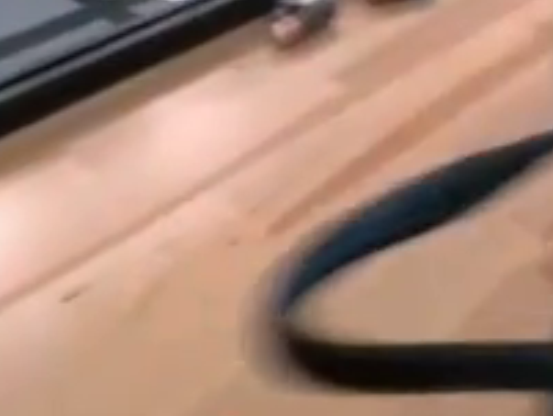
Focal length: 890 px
[request] Distance, the point at (136, 241) to the point at (499, 28) in meters? A rough figure will do.
[reply] Approximately 0.29 meters
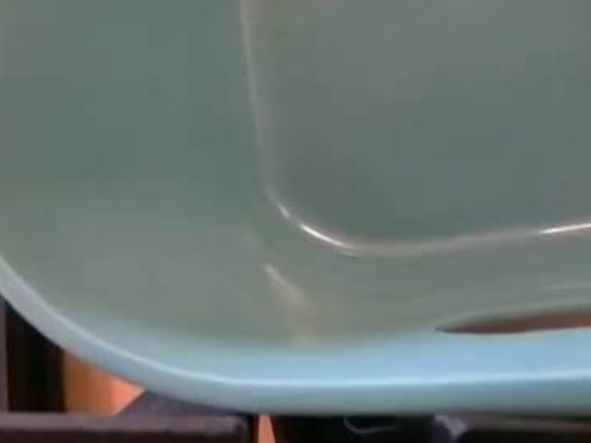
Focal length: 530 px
[request] Distance, the point at (425, 7) to the point at (551, 101) in meters? A rough figure will do.
[reply] Approximately 0.03 meters
